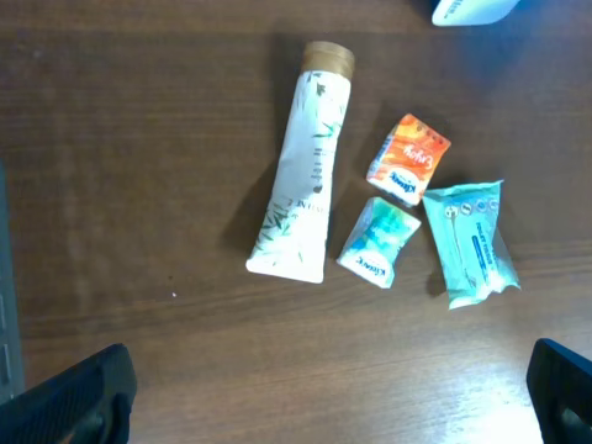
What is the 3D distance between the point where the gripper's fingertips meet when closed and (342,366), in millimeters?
310

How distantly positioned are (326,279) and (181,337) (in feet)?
0.461

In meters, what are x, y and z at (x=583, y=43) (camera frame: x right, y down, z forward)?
(0.338, -0.210, 0.437)

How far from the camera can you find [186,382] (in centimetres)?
36.7

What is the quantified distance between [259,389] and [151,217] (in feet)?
0.607

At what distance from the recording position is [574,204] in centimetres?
42.4

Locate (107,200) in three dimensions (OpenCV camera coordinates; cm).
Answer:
(-16.4, -1.9, 36.8)

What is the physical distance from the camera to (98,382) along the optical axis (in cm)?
8.7

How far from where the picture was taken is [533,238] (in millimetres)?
416

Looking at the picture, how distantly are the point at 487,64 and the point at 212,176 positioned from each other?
1.043 ft

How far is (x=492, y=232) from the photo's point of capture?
36.9 cm

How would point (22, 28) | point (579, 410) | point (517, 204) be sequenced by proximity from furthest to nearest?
point (517, 204) → point (22, 28) → point (579, 410)

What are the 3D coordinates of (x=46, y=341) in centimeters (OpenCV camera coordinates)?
(-20.9, 10.0, 35.5)

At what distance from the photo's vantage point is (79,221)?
364 mm

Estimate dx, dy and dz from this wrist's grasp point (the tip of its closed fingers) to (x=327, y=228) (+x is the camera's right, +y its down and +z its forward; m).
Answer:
(0.021, -0.028, 0.272)

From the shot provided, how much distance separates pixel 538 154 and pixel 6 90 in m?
0.520

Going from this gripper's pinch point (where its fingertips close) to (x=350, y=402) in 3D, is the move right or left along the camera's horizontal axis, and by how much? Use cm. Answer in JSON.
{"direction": "right", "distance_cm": 4.5}

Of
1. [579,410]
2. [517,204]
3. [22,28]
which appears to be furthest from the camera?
[517,204]

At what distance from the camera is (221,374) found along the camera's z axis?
0.371 metres

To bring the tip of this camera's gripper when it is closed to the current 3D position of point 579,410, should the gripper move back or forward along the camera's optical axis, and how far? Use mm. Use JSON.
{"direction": "back", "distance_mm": 25}

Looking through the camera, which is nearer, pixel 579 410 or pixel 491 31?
pixel 579 410

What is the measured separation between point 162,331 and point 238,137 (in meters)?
0.189

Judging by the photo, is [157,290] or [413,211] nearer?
[157,290]

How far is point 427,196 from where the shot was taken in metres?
0.386

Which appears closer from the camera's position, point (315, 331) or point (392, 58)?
point (315, 331)

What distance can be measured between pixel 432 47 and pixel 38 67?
0.373 m

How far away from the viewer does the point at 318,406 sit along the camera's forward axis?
0.380 meters
